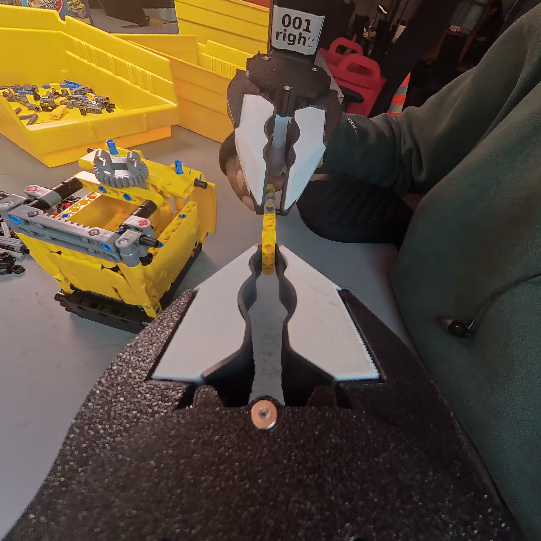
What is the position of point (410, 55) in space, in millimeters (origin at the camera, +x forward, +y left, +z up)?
(900, -557, 853)

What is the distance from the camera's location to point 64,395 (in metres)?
0.147

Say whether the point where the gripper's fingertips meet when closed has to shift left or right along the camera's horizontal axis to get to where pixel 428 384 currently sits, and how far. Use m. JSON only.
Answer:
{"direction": "right", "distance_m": 0.044}

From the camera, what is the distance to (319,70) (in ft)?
0.654

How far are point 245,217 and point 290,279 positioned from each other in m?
0.210

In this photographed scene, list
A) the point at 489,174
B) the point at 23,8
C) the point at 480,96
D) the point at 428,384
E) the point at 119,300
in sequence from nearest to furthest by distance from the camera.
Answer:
1. the point at 428,384
2. the point at 119,300
3. the point at 489,174
4. the point at 480,96
5. the point at 23,8

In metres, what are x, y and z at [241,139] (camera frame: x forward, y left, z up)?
(0.160, 0.021, 0.093)

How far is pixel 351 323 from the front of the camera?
3.20 inches

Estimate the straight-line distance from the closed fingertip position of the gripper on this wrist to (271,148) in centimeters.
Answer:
11.7

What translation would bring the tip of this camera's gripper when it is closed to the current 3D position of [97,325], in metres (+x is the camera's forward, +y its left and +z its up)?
(0.025, 0.135, -0.058)

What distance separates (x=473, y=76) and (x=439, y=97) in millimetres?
48

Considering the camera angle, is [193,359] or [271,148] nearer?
[193,359]

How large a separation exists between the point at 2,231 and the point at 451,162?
0.503 metres

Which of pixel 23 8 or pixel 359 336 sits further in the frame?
pixel 23 8

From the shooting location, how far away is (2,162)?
27.6cm

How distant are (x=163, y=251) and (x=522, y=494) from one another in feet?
0.881

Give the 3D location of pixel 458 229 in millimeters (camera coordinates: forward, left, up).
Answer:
(203, -168, 36)

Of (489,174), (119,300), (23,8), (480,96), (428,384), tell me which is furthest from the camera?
(23,8)

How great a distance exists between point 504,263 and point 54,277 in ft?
1.045

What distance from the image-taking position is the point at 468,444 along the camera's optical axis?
167mm

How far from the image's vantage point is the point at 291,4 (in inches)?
6.55

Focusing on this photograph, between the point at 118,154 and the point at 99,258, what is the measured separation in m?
0.083

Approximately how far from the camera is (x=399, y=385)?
0.203 ft

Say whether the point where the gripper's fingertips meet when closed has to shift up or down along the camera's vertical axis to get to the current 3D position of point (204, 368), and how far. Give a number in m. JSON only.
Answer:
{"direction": "down", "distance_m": 0.043}

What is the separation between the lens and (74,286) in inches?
6.41

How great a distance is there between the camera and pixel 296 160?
15.7cm
